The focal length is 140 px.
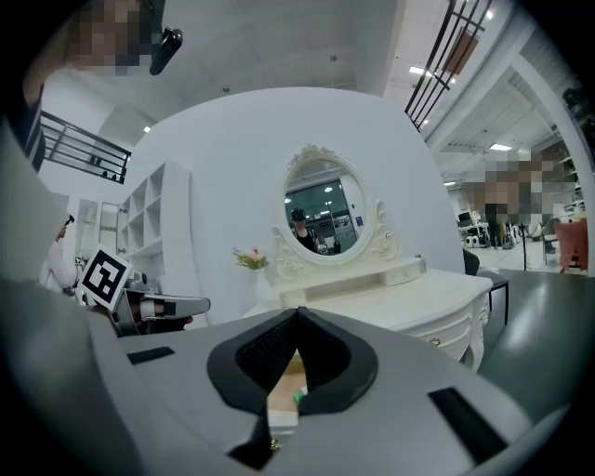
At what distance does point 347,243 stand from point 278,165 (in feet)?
2.01

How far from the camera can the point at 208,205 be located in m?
0.90

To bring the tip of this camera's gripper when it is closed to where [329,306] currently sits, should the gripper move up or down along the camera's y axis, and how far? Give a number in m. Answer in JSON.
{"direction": "down", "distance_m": 0.219}

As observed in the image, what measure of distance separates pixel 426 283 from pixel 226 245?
3.503ft

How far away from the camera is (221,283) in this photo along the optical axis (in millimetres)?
843

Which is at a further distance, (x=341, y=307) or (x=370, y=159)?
(x=370, y=159)

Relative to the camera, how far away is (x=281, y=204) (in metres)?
0.78

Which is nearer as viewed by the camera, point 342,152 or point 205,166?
point 342,152

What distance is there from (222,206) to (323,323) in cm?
99.2

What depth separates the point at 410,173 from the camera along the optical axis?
665 mm

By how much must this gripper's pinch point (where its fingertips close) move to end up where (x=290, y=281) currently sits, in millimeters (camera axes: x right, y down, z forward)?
(-34, 171, 620)

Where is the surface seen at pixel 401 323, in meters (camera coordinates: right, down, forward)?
(0.262, 0.216, 0.278)

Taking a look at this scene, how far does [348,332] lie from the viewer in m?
0.07

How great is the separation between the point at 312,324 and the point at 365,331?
0.105ft

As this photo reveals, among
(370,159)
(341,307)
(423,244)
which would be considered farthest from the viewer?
(370,159)

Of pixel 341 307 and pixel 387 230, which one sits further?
pixel 387 230

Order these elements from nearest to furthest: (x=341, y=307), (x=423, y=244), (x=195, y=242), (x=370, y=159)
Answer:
(x=341, y=307), (x=423, y=244), (x=370, y=159), (x=195, y=242)

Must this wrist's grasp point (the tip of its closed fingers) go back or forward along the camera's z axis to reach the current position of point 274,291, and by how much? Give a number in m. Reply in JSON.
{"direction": "forward", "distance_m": 0.523}

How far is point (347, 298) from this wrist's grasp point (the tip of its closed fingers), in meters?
0.54

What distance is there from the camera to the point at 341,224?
2.425 ft

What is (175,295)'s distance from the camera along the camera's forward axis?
2.220ft

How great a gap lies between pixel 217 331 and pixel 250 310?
68.4 centimetres

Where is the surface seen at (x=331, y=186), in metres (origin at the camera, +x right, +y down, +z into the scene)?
(0.189, -0.300, 0.759)

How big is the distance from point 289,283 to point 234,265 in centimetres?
37.2

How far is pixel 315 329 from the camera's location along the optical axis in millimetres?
77

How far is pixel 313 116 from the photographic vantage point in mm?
792

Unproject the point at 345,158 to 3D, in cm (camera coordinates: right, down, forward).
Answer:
(26.9, -46.0, 71.6)
